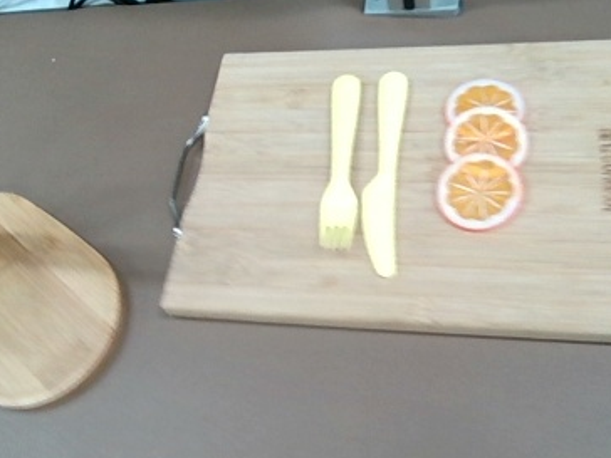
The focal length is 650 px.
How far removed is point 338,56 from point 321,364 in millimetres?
260

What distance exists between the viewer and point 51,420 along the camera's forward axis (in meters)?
0.457

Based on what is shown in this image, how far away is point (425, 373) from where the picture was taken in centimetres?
41.6

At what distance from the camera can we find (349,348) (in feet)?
1.431

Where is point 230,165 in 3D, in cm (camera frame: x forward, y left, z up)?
(51.6, 5.8, 4.9)

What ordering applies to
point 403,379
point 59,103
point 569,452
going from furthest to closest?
point 59,103
point 403,379
point 569,452

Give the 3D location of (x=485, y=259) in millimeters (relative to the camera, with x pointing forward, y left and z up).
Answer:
(431, -120, -21)

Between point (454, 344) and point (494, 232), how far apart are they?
0.081 meters

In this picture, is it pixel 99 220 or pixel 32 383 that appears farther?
pixel 99 220

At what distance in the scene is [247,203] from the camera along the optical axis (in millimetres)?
494

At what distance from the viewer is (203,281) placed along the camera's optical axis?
46.9 centimetres

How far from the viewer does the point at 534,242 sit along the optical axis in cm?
43.0

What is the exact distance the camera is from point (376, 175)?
47.7cm

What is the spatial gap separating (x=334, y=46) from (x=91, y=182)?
0.238 m

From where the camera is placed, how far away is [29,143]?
0.599m

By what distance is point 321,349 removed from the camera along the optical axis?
1.443 feet

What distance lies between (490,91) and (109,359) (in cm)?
34.5

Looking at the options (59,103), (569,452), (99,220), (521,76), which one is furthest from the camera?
(59,103)

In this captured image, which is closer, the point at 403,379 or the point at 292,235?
the point at 403,379

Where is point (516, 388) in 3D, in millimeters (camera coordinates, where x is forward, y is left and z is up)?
(400, -133, -100)

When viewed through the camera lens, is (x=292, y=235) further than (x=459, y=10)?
No

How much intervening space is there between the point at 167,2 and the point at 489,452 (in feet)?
1.701

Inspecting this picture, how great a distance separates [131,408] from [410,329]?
201 millimetres
